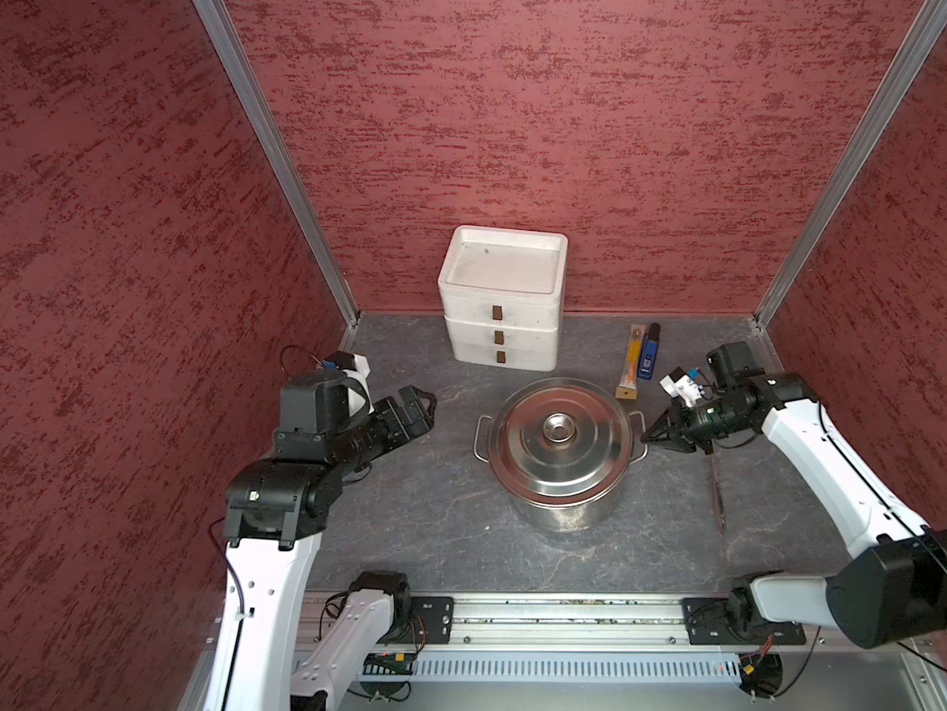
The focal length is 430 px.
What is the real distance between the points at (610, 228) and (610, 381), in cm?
37.7
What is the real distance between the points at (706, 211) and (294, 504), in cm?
99.9
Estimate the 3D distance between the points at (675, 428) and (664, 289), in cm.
63.0
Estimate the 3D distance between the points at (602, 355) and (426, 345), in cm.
47.4
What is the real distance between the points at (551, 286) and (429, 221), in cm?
34.7
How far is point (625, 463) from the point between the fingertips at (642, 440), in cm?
5.3
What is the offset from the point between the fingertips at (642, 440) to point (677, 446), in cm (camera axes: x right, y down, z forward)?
4.1, -0.3, -6.5
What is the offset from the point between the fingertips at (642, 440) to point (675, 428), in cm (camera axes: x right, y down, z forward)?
2.9, -3.8, -9.2
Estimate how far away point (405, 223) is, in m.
1.037
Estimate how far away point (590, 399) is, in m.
0.823
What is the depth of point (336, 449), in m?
0.474
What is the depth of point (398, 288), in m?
1.210
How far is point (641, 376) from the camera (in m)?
1.090
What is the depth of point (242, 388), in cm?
81.5
